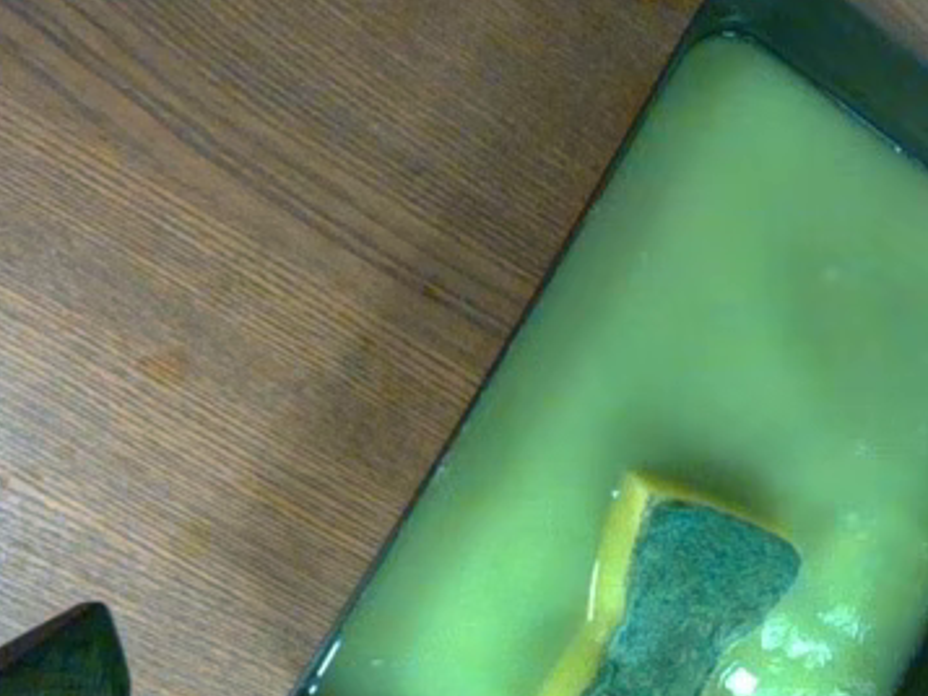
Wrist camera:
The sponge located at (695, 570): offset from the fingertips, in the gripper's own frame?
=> 44 mm right, 94 mm down and 122 mm forward
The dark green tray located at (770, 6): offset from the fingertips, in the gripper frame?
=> 66 mm right, 53 mm up and 193 mm forward
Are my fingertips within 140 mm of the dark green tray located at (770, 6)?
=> No
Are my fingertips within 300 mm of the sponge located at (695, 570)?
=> Yes
